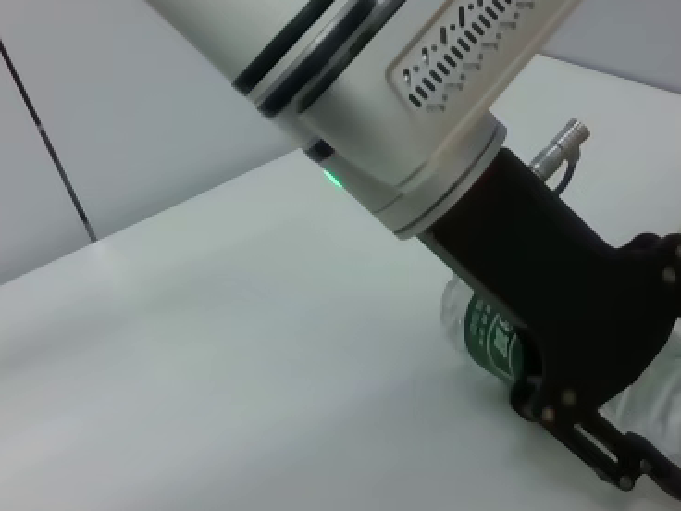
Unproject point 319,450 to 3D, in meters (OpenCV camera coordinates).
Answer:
(-0.010, 0.097, 0.557)

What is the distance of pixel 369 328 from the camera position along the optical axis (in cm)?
64.4

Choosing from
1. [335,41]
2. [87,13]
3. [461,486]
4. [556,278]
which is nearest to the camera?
[335,41]

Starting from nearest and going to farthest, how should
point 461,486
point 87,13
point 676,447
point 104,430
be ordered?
point 676,447 < point 461,486 < point 104,430 < point 87,13

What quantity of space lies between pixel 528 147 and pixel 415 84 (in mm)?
464

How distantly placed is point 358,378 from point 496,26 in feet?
0.960

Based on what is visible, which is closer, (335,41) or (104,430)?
(335,41)

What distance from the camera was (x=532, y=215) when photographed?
38.5cm

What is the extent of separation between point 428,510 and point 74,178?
1.623 feet

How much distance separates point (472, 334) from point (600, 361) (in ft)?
0.421

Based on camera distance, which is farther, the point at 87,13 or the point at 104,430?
the point at 87,13

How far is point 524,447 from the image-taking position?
510 millimetres

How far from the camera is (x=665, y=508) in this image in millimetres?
451

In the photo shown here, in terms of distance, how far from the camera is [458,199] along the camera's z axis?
1.233 ft

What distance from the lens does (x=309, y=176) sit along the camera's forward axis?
2.860ft

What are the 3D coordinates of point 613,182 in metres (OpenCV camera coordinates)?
(0.174, -0.047, 0.711)

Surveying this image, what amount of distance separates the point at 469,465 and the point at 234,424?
0.478 ft

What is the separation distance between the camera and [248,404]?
61.4cm

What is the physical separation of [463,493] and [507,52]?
0.222 meters

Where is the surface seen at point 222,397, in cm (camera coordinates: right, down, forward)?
(-6.6, 7.9, 62.8)

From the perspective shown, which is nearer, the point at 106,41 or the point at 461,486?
the point at 461,486

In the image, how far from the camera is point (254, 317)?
0.698 metres

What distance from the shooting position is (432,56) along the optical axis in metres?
0.346
